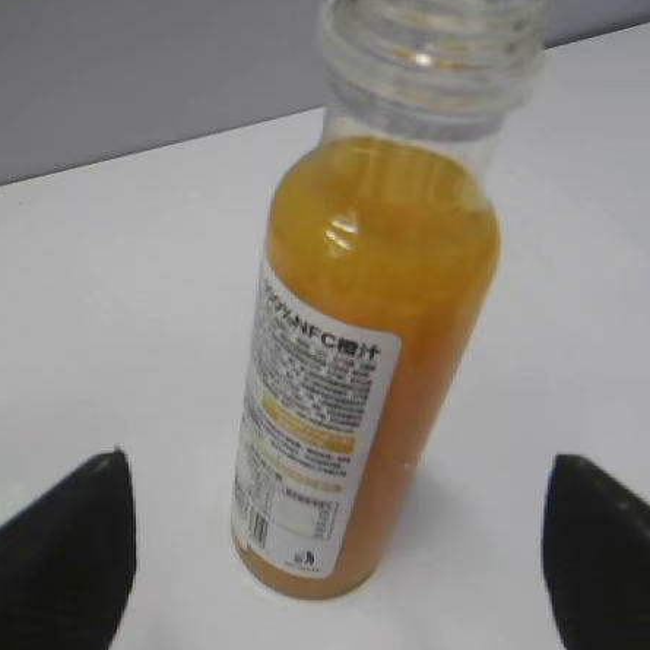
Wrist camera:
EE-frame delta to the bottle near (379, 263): 8 mm to the right / 34 mm up / 32 mm forward.
